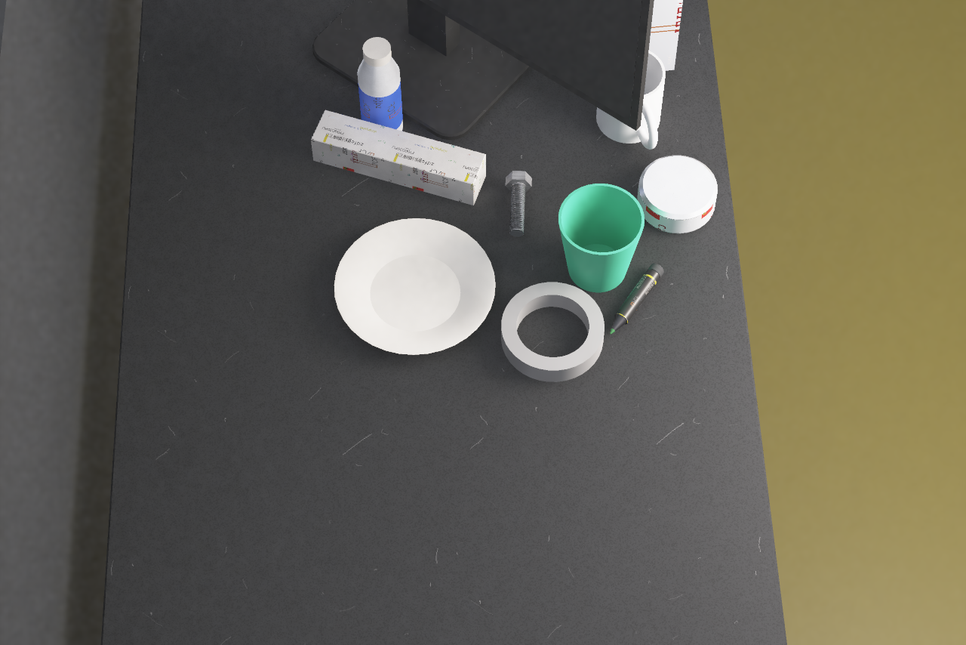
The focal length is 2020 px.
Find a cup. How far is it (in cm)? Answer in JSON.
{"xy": [600, 231], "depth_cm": 215.7}
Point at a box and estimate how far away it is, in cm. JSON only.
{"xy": [398, 157], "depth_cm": 218.7}
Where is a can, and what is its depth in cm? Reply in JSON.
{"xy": [677, 194], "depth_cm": 216.8}
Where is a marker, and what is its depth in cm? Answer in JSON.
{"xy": [637, 296], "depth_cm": 212.4}
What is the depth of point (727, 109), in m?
3.195
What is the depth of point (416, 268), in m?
2.157
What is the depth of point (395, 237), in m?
2.167
